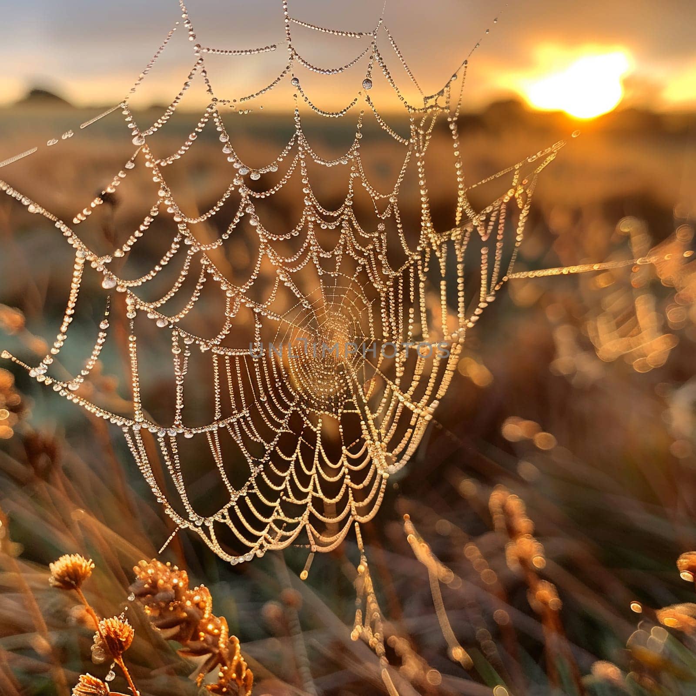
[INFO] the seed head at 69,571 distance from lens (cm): 18
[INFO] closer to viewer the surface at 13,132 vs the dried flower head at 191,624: dried flower head at 191,624
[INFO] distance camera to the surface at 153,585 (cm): 18
